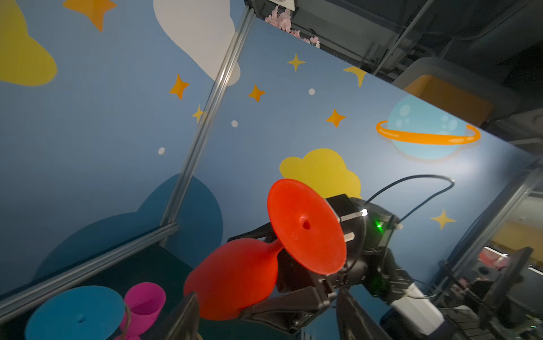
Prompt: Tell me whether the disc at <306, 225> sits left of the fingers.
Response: no

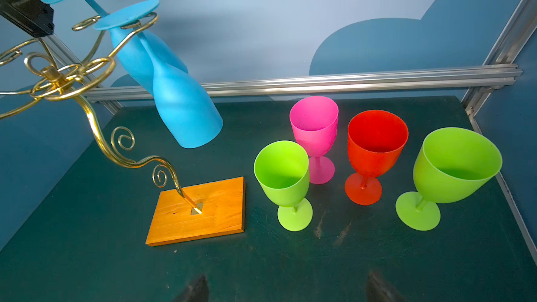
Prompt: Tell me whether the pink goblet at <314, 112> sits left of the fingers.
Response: no

